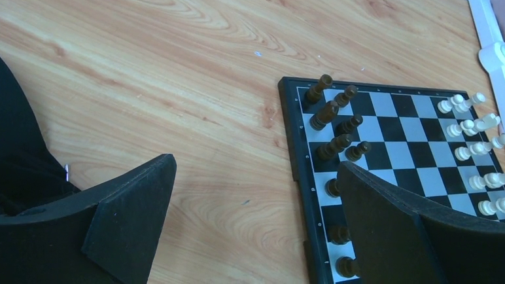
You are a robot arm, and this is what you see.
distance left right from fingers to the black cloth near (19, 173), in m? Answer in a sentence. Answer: The side-to-side move that centers the gripper on the black cloth near (19, 173) is 0.153 m left.
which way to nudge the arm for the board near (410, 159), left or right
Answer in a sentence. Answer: The side of the gripper that the board near (410, 159) is on is the right.
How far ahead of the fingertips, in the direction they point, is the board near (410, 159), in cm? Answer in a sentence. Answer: Along where the gripper points, the separation between its tips and the board near (410, 159) is 9.7 cm.
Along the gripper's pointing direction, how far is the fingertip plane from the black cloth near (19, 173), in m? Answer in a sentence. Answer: The approach depth from the fingertips to the black cloth near (19, 173) is about 0.010 m.
